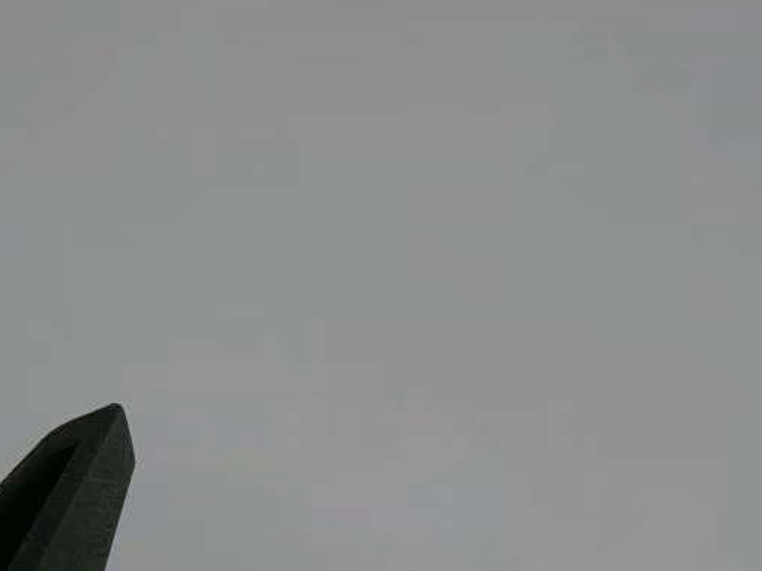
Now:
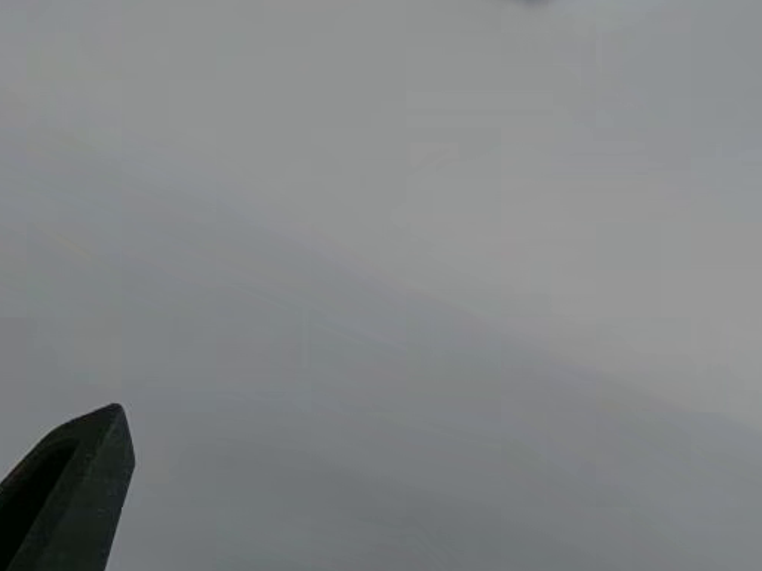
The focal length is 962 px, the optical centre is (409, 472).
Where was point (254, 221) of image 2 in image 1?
out of view
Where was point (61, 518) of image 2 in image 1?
on the gripper
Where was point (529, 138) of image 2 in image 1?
out of view
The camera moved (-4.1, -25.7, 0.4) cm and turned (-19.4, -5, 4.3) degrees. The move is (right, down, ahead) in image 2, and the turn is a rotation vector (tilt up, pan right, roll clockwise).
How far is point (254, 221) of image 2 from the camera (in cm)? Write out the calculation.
In image 1: out of view, so can't triangulate
Estimated depth ≈ 23.9 cm
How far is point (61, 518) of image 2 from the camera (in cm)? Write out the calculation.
In image 1: it moves with the camera, so can't triangulate
Estimated depth ≈ 10.2 cm
